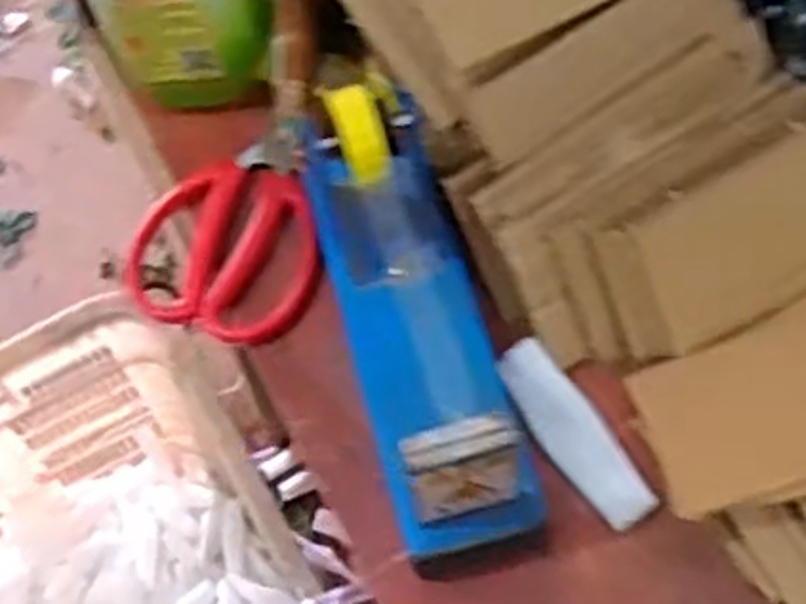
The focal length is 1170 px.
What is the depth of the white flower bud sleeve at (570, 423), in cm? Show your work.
Opposite edges: (506, 349), (641, 522)
Physical size ≈ 9.7 cm
Size in the image = √((641 - 506)² + (522 - 349)²) = 219 px
Depth = focal length · physical size / size in the image = 1170 · 9.7 / 219 = 51.8 cm
